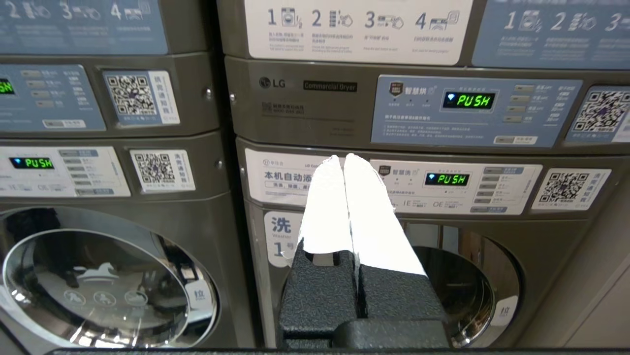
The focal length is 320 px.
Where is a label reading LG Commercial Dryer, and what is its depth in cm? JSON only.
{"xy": [372, 31], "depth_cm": 41.2}
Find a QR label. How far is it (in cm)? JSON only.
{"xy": [607, 104], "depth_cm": 45.4}
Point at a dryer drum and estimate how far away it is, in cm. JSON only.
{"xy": [99, 279], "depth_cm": 74.0}
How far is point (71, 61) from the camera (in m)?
0.465
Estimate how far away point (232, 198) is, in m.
0.651
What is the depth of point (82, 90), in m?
0.487
